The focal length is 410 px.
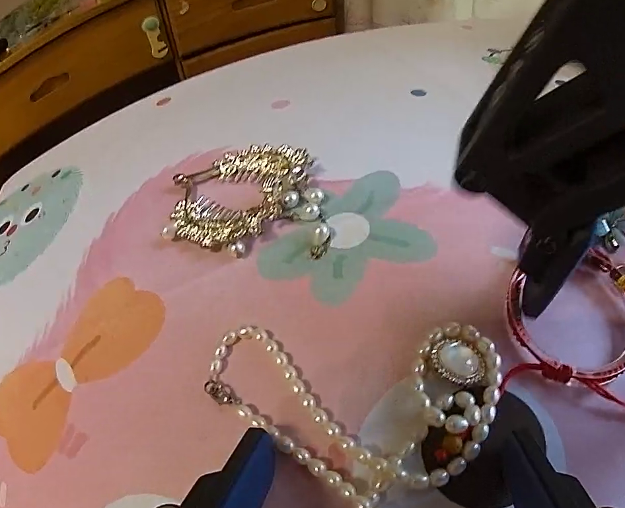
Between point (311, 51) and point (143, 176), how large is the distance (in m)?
0.185

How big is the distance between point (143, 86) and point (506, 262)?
0.784 metres

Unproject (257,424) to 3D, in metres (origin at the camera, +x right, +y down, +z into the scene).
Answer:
(-0.019, 0.054, 0.124)

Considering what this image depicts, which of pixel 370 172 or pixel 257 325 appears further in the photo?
pixel 370 172

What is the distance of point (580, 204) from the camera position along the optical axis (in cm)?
8.4

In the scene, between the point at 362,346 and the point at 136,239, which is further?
the point at 136,239

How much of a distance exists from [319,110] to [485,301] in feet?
0.543

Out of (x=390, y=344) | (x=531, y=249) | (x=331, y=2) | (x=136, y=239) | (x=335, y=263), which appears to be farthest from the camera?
(x=331, y=2)

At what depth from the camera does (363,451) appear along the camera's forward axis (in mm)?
112

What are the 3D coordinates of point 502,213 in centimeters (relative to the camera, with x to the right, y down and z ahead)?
(8.5, -2.1, 17.1)

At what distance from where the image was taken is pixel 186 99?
297 mm

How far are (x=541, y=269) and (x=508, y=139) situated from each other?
50 mm

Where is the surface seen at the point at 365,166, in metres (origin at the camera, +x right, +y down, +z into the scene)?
(0.025, -0.045, 0.203)

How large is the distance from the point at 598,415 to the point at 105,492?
178mm

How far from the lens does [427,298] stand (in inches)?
5.74

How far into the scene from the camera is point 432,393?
0.399 feet

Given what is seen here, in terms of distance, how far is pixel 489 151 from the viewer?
0.086 m

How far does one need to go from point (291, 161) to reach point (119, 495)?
166 mm

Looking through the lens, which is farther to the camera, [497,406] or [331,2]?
[331,2]

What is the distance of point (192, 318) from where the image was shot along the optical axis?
157 millimetres

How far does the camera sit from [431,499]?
0.100 meters

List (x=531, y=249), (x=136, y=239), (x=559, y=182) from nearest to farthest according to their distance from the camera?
1. (x=559, y=182)
2. (x=531, y=249)
3. (x=136, y=239)

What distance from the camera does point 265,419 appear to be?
12.6 cm
